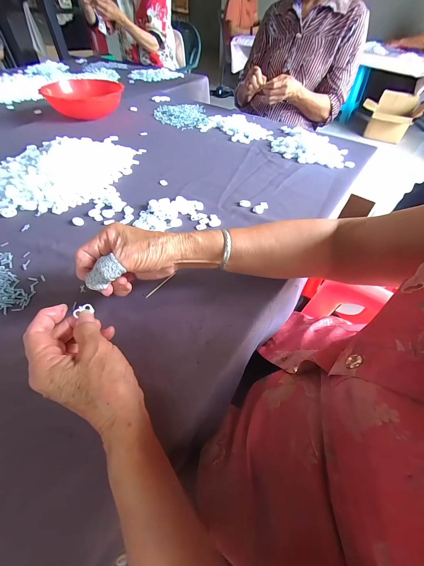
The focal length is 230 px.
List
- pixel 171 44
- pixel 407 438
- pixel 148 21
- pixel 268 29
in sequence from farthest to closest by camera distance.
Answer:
1. pixel 171 44
2. pixel 148 21
3. pixel 268 29
4. pixel 407 438

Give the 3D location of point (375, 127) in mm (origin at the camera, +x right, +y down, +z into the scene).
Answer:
(1395, -1329, 2006)

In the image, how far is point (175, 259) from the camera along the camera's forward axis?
0.28 meters

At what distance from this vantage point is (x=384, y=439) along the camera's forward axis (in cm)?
13.7

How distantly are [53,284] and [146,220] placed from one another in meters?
0.19

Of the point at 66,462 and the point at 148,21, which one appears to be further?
the point at 148,21

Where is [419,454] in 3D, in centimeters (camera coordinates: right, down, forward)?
(10.8, 8.9, 12.2)

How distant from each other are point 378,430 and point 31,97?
4.575ft

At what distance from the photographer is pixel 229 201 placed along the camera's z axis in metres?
0.49

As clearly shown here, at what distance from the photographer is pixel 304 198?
521mm

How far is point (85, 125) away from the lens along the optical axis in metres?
0.72

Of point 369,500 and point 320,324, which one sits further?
point 320,324

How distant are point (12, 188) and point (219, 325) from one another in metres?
0.50

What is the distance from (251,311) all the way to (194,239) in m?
0.13

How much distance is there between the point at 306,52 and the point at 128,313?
42.78 inches

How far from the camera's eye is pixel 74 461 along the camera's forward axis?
217 mm

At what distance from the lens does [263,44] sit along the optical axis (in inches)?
35.71

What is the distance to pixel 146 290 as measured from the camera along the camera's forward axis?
0.34 meters

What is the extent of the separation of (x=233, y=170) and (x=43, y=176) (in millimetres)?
412

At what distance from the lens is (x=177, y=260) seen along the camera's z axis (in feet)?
0.95

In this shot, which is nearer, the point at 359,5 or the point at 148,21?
the point at 359,5

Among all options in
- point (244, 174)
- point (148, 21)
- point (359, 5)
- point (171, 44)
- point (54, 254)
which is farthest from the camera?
point (171, 44)

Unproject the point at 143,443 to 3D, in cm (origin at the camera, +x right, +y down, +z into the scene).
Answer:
(-5.3, 12.5, 18.2)
